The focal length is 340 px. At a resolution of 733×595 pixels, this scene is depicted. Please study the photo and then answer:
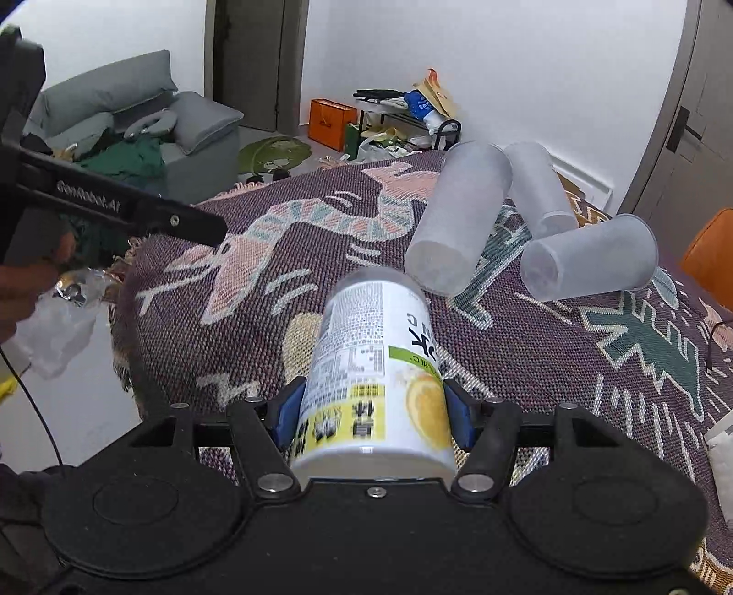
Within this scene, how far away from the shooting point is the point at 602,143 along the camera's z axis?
1.248 meters

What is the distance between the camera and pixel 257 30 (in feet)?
6.609

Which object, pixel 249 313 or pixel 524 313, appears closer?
pixel 249 313

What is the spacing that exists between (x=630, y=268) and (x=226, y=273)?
36.5 centimetres

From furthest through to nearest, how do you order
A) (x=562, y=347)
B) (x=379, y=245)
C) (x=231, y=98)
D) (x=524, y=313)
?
(x=231, y=98) → (x=379, y=245) → (x=524, y=313) → (x=562, y=347)

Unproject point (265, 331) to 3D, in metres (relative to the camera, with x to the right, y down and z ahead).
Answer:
(-0.072, 0.018, 0.216)

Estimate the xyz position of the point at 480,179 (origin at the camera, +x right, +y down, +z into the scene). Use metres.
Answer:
(0.099, -0.117, 0.295)

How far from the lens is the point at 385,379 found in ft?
0.351

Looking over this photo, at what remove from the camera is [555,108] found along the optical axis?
1.326 m

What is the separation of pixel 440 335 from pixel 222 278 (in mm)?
166

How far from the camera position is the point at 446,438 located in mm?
97

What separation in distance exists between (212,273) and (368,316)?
0.552 ft

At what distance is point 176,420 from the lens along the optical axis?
0.076 meters

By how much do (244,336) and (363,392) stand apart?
139 millimetres

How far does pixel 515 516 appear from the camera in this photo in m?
0.045

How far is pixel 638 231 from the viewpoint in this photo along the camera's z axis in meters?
0.266

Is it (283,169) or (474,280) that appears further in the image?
(283,169)

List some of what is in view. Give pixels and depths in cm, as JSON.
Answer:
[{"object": "bottle", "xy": [380, 371], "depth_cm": 11.0}, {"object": "woven cloth", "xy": [257, 293], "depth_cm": 23.5}, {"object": "grey sofa", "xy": [134, 116], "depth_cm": 129.4}]
